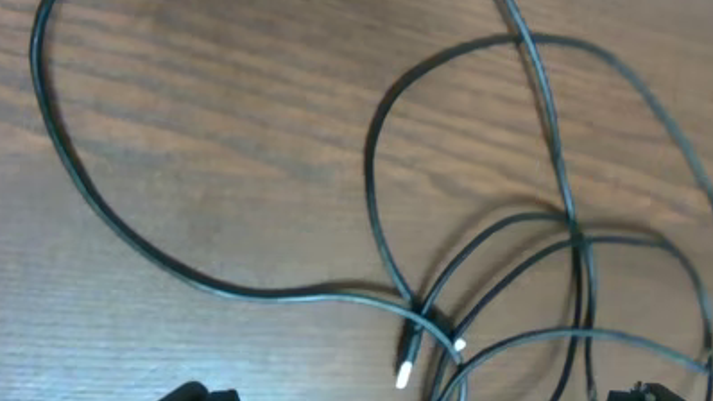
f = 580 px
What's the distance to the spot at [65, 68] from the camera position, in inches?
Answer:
Roughly 11.0 inches
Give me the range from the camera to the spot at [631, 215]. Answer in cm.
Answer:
Roughly 37.0 centimeters
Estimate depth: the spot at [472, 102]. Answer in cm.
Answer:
Roughly 33.8 centimeters
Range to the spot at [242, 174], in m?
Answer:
Roughly 0.301 meters
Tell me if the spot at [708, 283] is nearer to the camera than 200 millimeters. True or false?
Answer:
False
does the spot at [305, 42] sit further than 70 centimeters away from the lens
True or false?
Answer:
False
